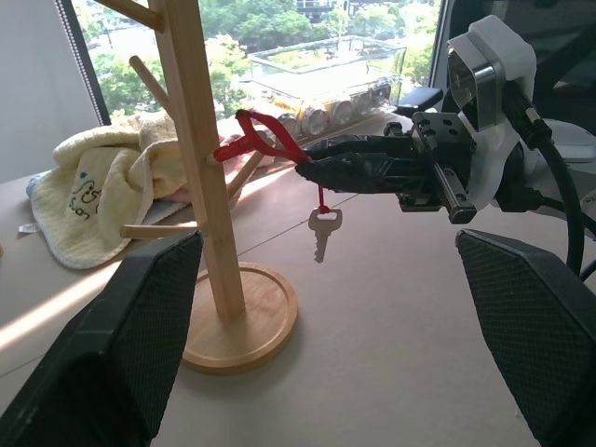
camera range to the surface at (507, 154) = 20.2cm
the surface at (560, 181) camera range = 16.8cm
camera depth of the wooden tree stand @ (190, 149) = 24.3cm
